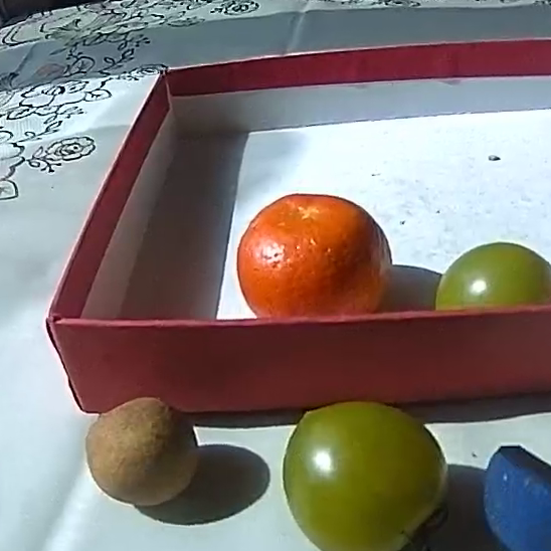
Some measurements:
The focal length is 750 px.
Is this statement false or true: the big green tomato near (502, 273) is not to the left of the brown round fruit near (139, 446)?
true
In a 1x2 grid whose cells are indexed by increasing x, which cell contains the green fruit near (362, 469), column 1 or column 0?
column 1
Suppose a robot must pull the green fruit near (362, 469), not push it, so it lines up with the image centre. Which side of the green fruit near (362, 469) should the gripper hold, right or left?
left
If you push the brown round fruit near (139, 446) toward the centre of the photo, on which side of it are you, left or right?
left
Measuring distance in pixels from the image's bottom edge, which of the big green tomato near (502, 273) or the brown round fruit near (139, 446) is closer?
the brown round fruit
